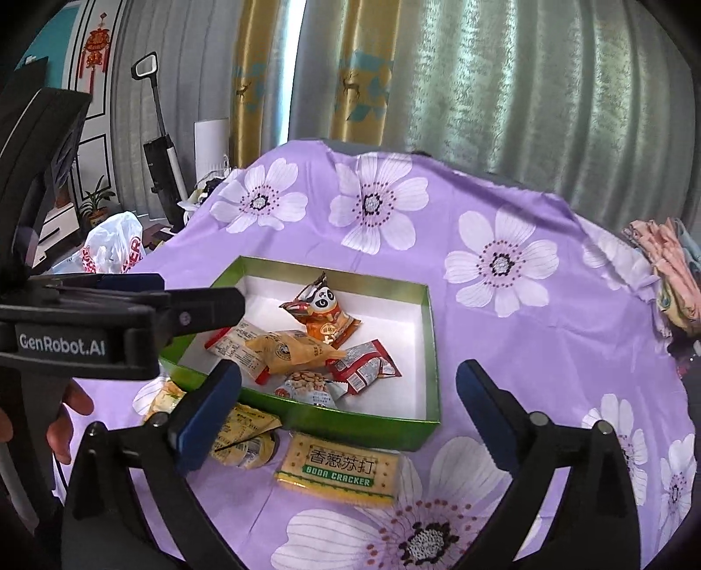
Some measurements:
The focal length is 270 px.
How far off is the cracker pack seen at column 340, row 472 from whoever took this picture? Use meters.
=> 0.193 meters
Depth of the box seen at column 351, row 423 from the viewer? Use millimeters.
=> 201 millimeters
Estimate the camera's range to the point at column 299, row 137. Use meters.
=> 0.957 meters
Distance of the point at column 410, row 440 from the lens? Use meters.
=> 0.210 meters
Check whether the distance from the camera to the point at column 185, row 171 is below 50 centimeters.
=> no
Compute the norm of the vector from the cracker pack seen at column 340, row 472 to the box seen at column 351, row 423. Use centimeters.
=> 5.0 centimeters
